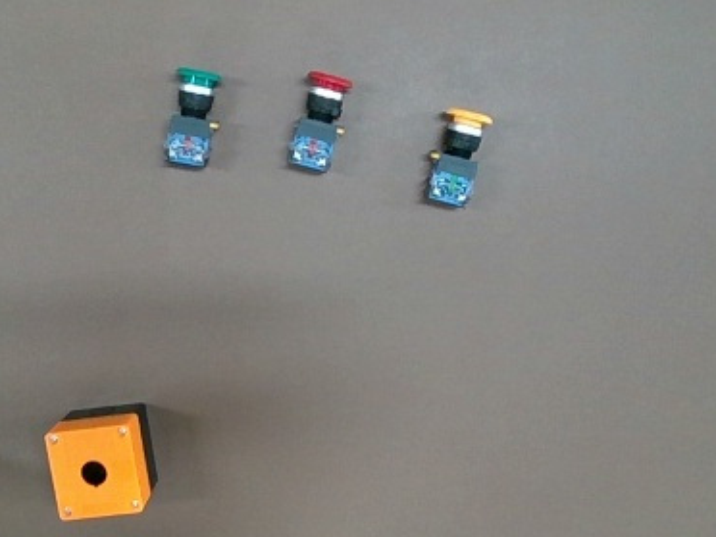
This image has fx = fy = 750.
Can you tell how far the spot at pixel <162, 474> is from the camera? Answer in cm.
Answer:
67
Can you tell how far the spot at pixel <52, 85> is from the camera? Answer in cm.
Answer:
63
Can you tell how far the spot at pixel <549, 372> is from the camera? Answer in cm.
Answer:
68
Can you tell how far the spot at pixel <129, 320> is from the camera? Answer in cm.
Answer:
65
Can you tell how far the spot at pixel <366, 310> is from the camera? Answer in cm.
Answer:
67
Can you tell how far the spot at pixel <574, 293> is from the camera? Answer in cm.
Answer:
67
